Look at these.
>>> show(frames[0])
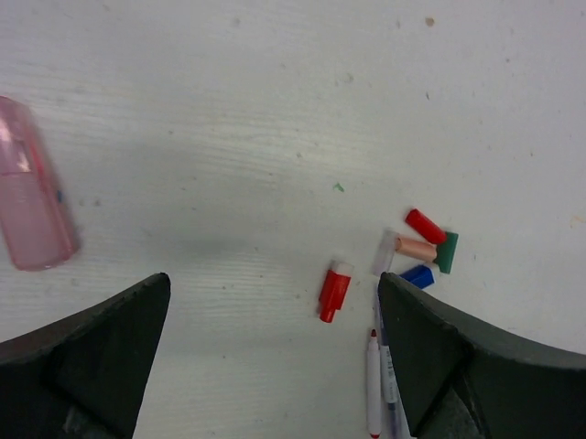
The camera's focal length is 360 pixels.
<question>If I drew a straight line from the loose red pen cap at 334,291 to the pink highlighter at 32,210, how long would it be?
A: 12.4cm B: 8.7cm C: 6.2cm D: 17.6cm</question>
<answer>D</answer>
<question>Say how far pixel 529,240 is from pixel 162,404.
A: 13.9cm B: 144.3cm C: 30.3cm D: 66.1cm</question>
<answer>C</answer>
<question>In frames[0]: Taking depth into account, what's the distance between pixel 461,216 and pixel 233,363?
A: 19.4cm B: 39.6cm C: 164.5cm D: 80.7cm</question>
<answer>A</answer>
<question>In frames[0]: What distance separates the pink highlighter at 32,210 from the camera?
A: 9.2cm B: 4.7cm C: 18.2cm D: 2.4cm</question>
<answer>C</answer>
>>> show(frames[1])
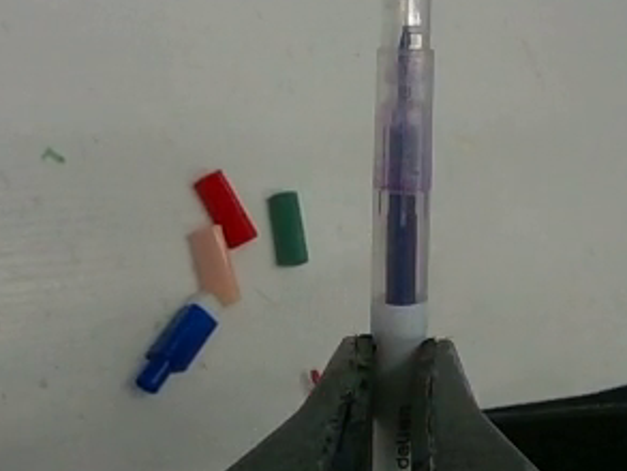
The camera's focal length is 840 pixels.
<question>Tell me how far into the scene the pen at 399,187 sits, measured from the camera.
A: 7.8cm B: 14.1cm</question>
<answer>B</answer>
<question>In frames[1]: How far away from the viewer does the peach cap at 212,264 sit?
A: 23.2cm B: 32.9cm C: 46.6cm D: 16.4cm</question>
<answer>B</answer>
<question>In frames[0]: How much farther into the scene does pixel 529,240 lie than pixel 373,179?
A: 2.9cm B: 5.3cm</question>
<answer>B</answer>
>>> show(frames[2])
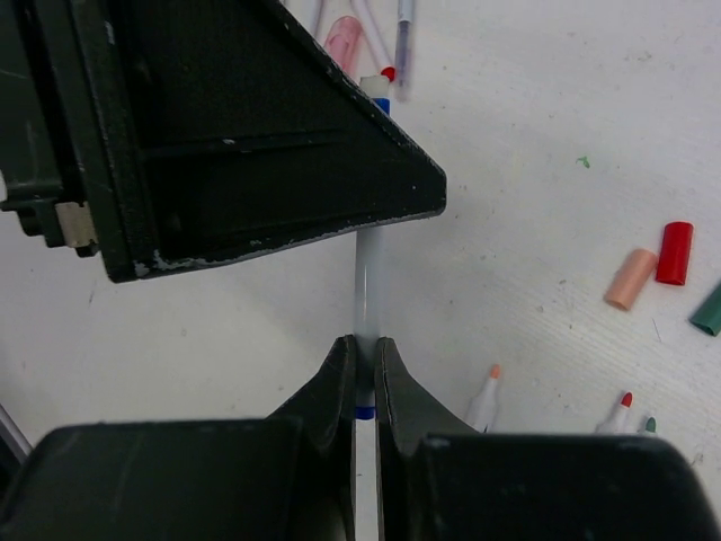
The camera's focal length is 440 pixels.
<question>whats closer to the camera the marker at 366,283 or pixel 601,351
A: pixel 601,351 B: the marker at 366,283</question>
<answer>B</answer>
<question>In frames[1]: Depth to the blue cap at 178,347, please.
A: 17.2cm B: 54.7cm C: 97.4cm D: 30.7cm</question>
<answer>D</answer>
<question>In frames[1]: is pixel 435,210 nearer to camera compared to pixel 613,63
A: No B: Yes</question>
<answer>B</answer>
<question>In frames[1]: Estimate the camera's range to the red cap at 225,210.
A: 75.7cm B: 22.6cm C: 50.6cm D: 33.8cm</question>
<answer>D</answer>
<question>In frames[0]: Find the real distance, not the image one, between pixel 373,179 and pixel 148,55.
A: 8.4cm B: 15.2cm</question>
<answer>B</answer>
